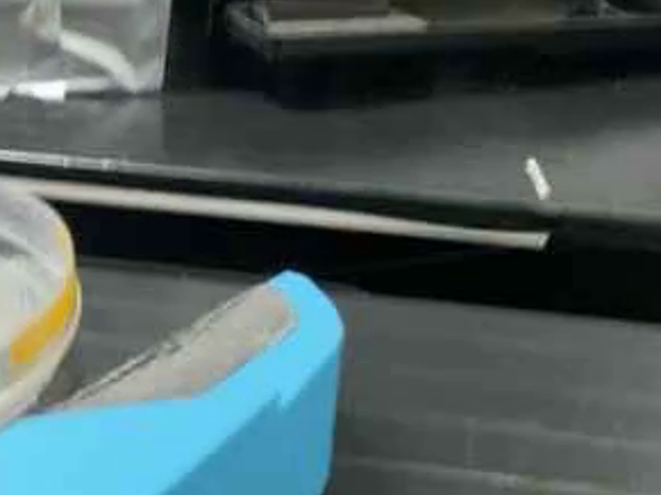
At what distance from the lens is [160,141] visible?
33.8 centimetres

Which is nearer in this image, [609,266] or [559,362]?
[559,362]

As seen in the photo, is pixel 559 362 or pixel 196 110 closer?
pixel 559 362

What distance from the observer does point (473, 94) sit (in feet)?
1.333

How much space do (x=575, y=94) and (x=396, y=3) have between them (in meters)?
0.084

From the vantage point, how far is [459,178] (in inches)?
13.10

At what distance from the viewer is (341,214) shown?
1.046 feet

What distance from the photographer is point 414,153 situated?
0.347 meters

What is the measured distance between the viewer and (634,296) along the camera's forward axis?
1.071ft

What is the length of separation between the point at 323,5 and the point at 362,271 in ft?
0.410

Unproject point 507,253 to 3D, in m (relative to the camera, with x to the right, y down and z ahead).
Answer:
(0.055, 0.001, 0.324)

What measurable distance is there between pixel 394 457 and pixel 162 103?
21.2cm

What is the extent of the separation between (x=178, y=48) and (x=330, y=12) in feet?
0.236

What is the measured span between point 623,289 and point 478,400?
127mm

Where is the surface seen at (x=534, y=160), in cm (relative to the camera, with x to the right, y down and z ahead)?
(6.9, -3.1, 35.2)

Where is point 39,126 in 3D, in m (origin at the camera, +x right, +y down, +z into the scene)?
(-0.103, -0.043, 0.341)

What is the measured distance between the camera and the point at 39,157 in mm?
319

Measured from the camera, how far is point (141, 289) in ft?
0.780

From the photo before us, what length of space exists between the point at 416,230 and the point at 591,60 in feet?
0.594

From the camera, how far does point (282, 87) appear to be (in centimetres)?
38.4
